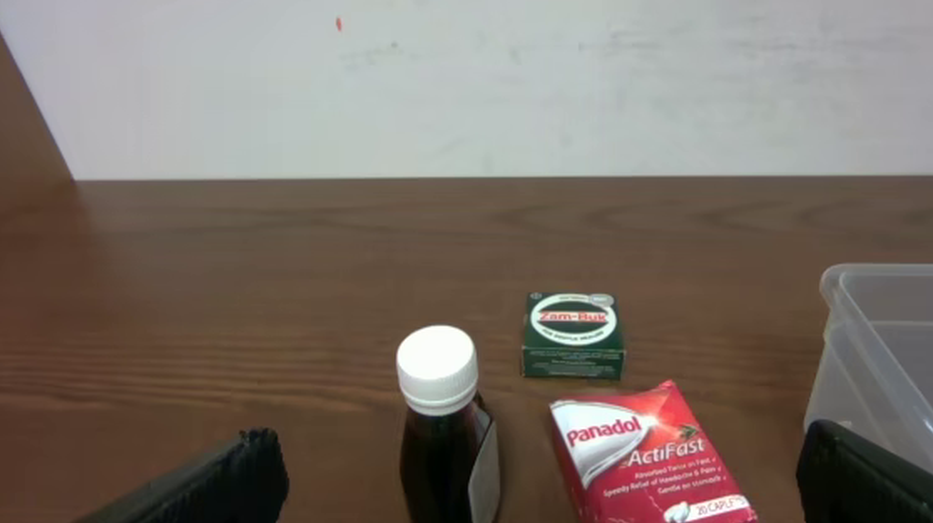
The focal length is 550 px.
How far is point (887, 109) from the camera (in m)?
0.56
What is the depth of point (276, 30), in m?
0.55
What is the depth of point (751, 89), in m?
0.56
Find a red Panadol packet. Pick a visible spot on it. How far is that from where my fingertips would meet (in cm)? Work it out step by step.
Where the fingertips would meet: pixel (523, 452), depth ~ 9.5 cm
Red Panadol packet: pixel (664, 508), depth ~ 22.8 cm
Forward = object depth - fingertip depth = 22.8 - 9.5 = 13.3 cm
Right of the fingertips ~ 5.8 cm
Down from the fingertips ~ 7.1 cm
Straight-line distance = sqrt(forward**2 + right**2 + down**2) = sqrt(13.3**2 + 5.8**2 + 7.1**2) = 16.2 cm
